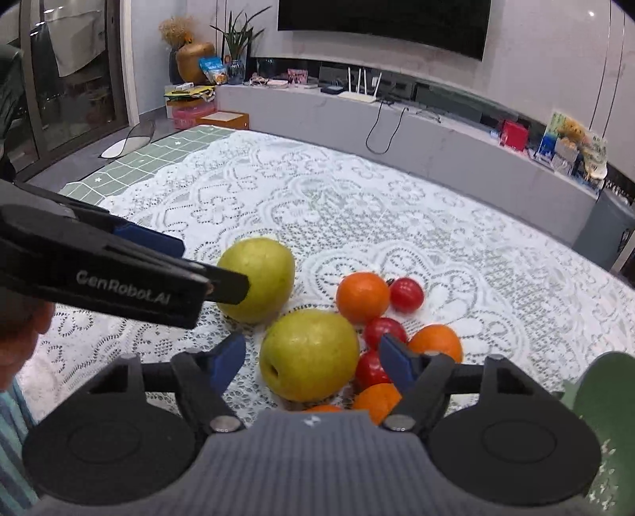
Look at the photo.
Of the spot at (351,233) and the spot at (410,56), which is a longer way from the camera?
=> The spot at (410,56)
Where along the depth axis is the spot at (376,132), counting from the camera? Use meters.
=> 1.42 m
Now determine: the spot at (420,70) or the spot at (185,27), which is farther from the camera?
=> The spot at (185,27)
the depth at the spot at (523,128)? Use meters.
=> 1.13 m
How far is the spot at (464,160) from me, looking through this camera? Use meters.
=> 1.26 m
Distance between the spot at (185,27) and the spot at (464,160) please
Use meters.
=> 2.26 m
